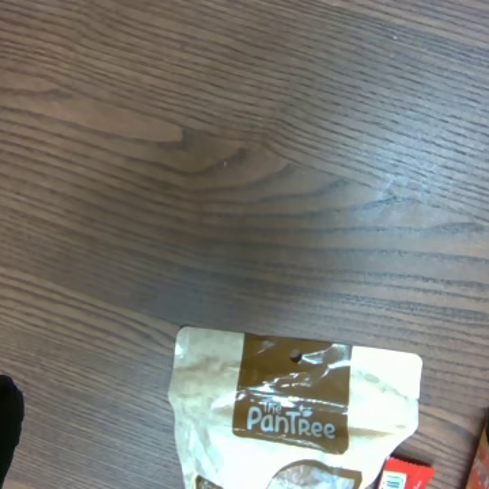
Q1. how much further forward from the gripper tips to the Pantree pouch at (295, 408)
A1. About 0.129m along the axis.

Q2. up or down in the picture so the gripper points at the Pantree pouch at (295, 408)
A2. Move the hand down.

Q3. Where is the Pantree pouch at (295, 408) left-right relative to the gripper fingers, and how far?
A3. Should be 0.030m to the right.

